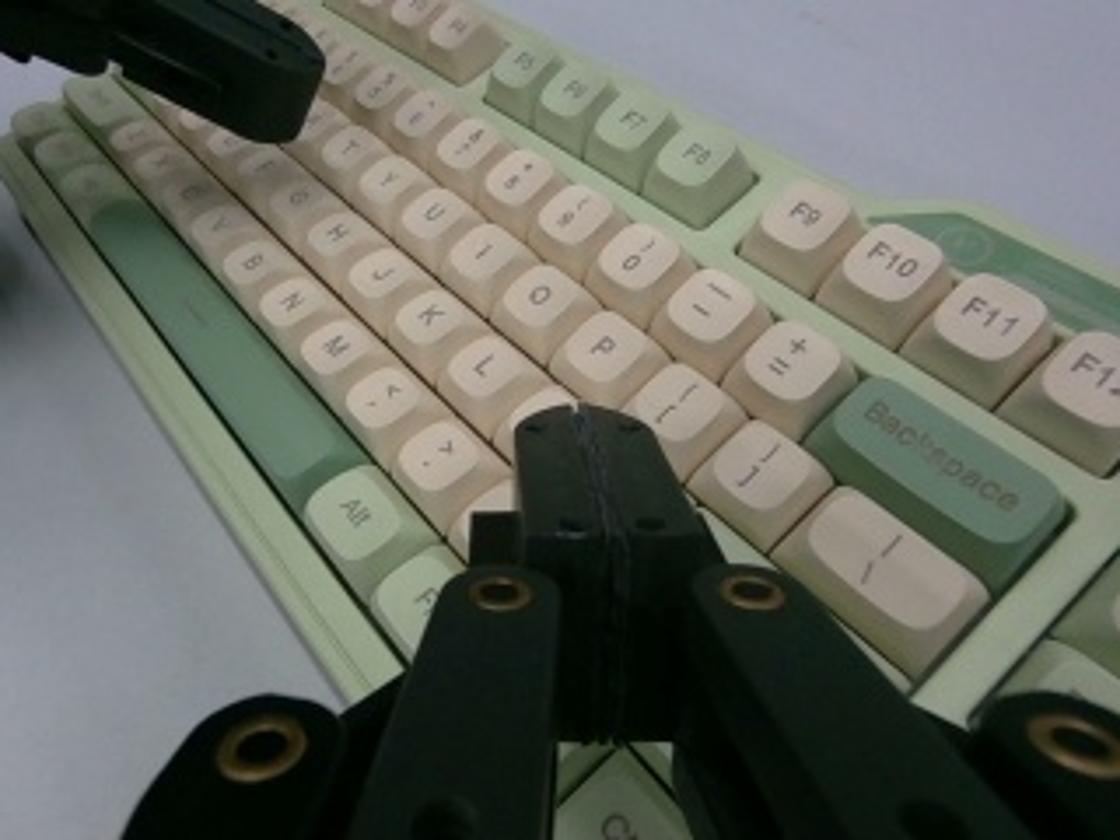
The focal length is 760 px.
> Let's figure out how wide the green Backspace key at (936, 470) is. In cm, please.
Approx. 1.8 centimetres.
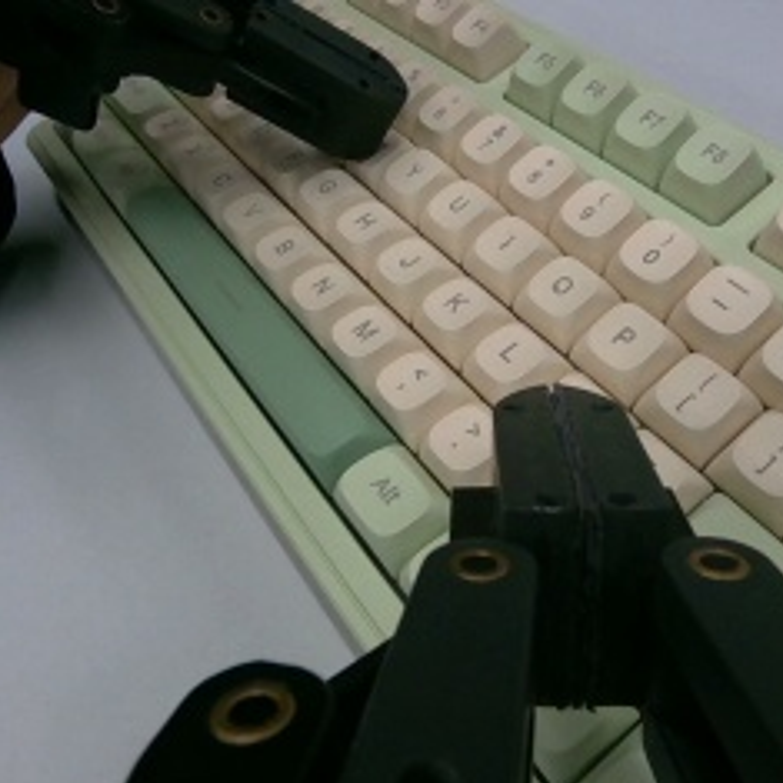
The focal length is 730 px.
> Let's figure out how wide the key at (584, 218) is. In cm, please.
Approx. 1.8 centimetres.
